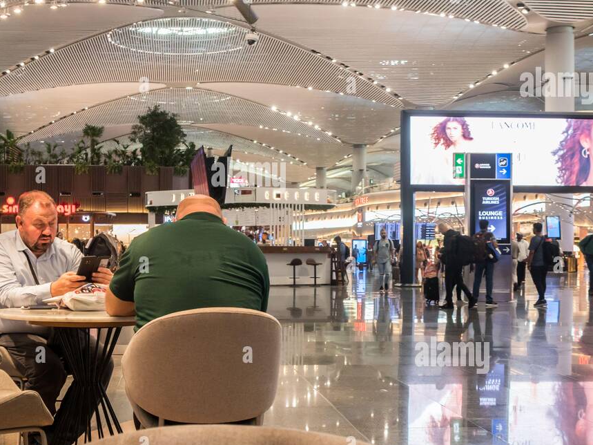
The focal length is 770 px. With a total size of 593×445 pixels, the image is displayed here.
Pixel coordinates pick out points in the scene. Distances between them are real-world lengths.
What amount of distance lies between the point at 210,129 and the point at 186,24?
66.1 feet

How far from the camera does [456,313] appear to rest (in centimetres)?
1193

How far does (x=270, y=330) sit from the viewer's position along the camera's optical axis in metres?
2.42

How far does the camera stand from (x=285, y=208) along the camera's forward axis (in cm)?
2016

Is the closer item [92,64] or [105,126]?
[92,64]

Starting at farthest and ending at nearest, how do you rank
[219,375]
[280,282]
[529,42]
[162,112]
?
[162,112] → [529,42] → [280,282] → [219,375]

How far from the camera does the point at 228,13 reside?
21.6m

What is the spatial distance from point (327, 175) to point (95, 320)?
203ft

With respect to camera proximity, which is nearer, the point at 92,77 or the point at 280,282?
the point at 280,282

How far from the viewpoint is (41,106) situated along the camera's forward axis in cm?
3245

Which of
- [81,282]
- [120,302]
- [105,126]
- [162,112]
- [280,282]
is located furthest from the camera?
[105,126]

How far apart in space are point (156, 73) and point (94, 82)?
9.03 ft

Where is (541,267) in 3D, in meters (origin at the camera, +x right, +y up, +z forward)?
(4.23, -0.77, 13.67)

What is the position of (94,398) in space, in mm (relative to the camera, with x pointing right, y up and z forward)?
(-928, -809, 3520)

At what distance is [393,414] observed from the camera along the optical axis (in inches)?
186

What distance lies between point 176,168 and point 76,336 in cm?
2223

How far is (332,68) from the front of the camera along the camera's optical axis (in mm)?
26393

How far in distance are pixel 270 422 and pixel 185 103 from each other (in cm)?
3188

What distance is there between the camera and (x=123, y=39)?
23.7 m

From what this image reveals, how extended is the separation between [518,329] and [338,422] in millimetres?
5654

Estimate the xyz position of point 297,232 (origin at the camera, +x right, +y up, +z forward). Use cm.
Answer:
(3, -27, 2136)

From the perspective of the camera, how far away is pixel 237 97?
1313 inches

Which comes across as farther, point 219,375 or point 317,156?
point 317,156
